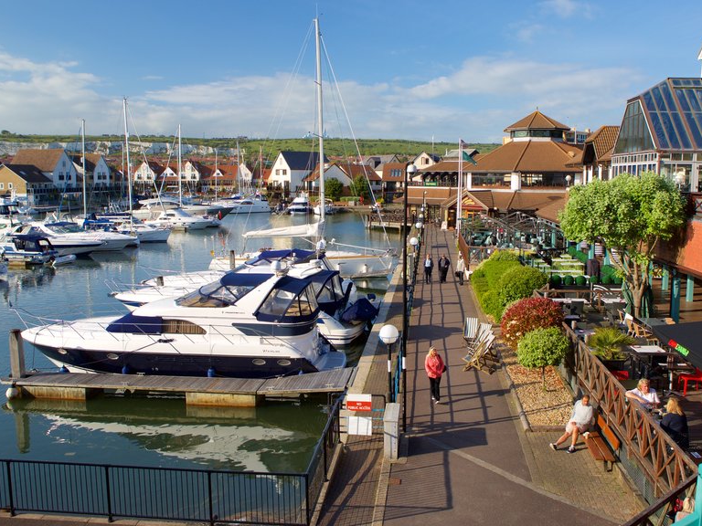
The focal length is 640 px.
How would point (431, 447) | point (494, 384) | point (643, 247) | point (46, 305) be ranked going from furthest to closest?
point (46, 305)
point (643, 247)
point (494, 384)
point (431, 447)

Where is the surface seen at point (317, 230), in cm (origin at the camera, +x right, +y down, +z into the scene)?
(-205, -202, 3998)

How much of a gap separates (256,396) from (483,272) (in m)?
11.9

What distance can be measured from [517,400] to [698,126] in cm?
1357

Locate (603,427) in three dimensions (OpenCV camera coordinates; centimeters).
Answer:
(470, 307, 1169)

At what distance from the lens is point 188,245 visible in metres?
65.4

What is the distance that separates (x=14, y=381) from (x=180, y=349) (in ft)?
16.1

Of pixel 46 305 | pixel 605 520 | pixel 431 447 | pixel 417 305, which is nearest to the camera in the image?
pixel 605 520

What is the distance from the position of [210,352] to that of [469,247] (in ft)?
63.5

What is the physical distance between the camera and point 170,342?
1976cm

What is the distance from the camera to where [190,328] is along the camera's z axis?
19.8m

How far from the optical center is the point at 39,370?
70.9 ft

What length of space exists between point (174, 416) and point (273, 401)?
9.25 feet

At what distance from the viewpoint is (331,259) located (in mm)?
38966

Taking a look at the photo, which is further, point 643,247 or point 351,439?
point 643,247

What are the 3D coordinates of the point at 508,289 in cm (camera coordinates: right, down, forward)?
(525, 87, 2109)

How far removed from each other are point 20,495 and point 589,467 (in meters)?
11.3

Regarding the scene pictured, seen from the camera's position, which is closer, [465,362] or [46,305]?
[465,362]

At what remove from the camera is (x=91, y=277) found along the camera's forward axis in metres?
45.1

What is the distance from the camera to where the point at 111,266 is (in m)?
50.7

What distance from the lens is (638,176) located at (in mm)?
18899

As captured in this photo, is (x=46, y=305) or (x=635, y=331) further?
(x=46, y=305)

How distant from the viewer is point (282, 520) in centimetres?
1046
